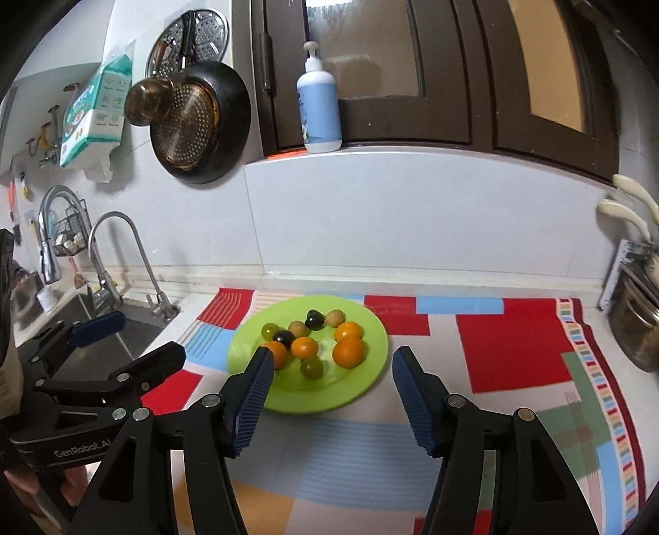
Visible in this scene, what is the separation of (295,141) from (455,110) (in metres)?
0.278

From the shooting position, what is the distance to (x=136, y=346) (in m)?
0.399

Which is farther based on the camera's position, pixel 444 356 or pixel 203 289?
pixel 203 289

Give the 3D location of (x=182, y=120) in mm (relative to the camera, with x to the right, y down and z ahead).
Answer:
(-239, -258, 287)

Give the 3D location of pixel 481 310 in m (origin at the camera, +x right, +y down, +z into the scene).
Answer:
(0.242, 0.046, 0.364)

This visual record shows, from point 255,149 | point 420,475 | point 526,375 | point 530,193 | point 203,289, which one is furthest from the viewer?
point 203,289

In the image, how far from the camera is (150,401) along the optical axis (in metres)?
0.258

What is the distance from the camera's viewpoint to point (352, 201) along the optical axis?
36.3 cm

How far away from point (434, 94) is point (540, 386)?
45.7cm

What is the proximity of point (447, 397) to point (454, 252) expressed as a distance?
0.341 metres

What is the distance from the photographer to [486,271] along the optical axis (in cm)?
37.0

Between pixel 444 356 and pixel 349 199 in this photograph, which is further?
pixel 349 199

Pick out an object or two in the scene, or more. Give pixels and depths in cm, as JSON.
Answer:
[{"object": "green plate", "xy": [350, 396], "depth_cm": 25.7}]

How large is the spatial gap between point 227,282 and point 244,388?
1.428 feet

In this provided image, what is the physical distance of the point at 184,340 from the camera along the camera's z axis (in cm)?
36.0

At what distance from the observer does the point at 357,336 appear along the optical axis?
0.325m

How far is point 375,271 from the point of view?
416 mm

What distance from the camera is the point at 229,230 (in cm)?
43.3
